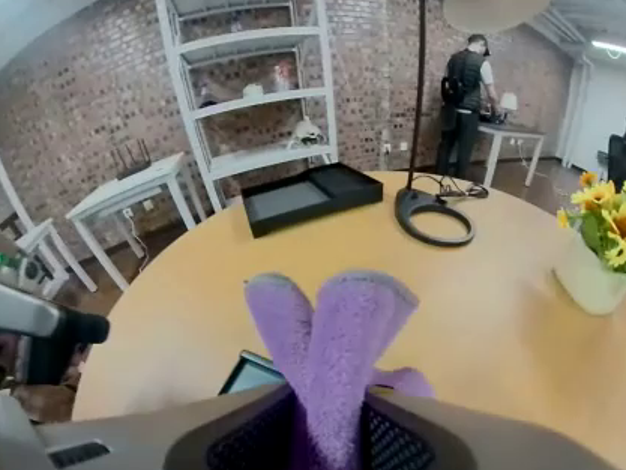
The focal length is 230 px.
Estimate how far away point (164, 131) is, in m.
1.67
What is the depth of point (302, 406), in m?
0.09
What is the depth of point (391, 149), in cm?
248.5
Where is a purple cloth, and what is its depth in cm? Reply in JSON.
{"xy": [326, 352], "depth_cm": 8.7}
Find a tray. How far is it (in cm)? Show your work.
Location: (319, 192)
Endpoints: (246, 214), (371, 177)
Size in pixels = sqrt((371 - 246)^2 + (214 - 177)^2) = 130 px
Physical size: about 31.9 cm
Distance = focal length * physical size / size in pixels = 230 * 31.9 / 130 = 56.4 cm
